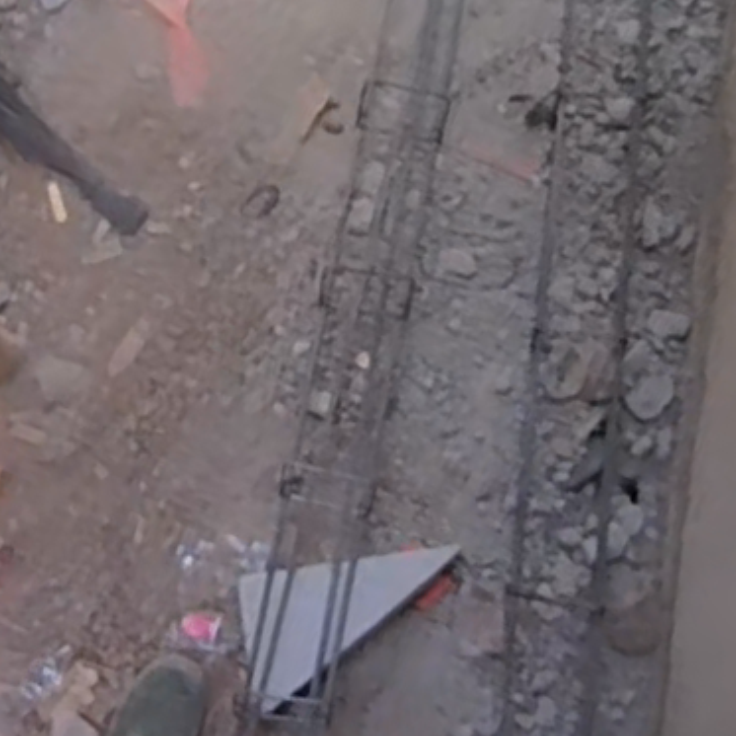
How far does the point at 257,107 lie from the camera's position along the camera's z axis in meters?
1.60

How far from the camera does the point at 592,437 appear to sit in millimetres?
1507

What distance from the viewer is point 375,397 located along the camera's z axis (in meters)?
1.48

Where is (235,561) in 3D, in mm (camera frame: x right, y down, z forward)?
(-170, 248, 1428)

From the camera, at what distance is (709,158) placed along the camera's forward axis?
159.2cm

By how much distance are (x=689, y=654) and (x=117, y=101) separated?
40.98 inches

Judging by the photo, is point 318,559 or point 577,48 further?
point 577,48

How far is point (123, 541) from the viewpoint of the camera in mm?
1411

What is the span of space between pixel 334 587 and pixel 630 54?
0.84m

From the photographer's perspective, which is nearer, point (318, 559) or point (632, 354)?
point (318, 559)

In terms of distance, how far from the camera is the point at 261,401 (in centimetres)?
148.1

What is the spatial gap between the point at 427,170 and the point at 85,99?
48.7 centimetres

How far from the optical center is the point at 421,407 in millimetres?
1490

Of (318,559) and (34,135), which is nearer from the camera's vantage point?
(318,559)

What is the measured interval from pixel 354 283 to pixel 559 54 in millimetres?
419

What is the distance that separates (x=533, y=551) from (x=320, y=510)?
281 millimetres

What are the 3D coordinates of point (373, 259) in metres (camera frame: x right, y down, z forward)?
(0.006, -0.143, 1.541)

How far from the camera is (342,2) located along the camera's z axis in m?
1.63

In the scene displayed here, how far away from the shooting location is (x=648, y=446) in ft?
4.97

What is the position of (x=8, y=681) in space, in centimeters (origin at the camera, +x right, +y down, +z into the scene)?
(-43.7, 38.1, 132.7)

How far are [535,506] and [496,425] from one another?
11.7 centimetres
